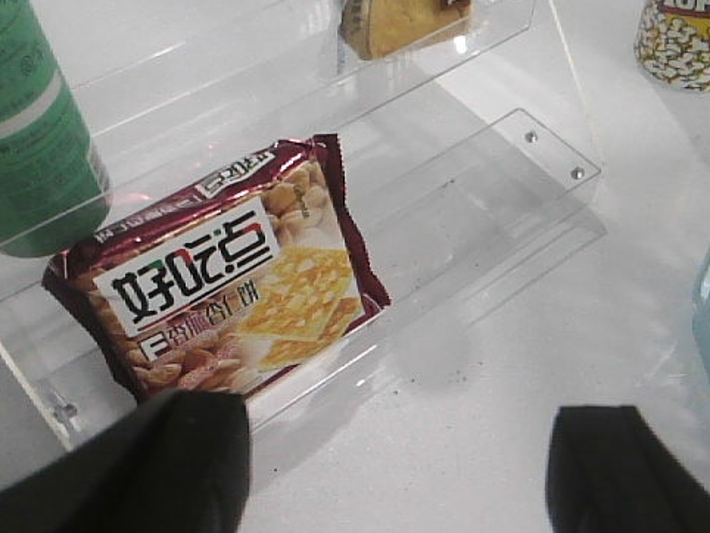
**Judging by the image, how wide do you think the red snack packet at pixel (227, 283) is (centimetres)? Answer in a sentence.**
From the image, the width of the red snack packet at pixel (227, 283) is estimated at 13.4 centimeters.

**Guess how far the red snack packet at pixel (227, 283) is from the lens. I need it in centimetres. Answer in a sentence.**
The red snack packet at pixel (227, 283) lies at roughly 34.3 centimeters from the camera.

